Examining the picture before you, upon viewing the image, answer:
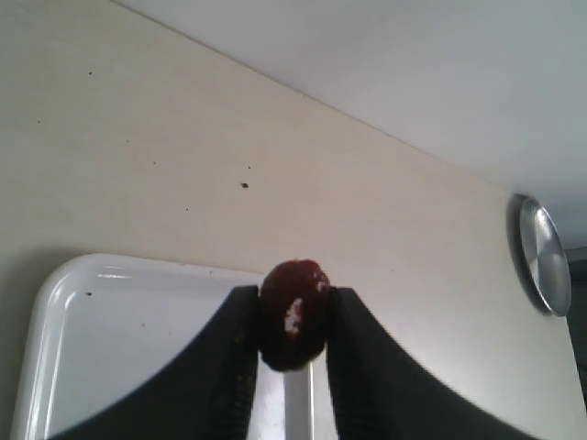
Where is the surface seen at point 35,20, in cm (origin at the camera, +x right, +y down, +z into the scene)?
(-15.1, -10.5, 26.8)

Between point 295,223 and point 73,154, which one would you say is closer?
point 73,154

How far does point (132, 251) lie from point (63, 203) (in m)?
0.047

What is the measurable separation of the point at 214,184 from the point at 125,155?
2.64 inches

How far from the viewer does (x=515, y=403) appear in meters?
0.574

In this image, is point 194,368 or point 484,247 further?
point 484,247

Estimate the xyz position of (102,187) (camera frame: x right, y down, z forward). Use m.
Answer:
(-0.113, -0.007, 0.269)

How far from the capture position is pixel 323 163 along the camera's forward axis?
426 millimetres

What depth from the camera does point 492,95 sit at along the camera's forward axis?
1.481 feet

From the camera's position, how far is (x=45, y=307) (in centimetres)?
22.7

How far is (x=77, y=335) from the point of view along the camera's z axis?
23.8 centimetres

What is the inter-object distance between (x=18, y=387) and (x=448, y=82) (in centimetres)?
39.8

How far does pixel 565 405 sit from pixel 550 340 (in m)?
0.096

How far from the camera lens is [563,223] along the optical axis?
99.5 cm

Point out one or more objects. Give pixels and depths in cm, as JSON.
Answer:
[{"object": "round metal disc", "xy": [541, 257], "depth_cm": 77.7}]

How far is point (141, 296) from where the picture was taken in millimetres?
268

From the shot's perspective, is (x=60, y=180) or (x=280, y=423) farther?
(x=280, y=423)

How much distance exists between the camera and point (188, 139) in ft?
1.059
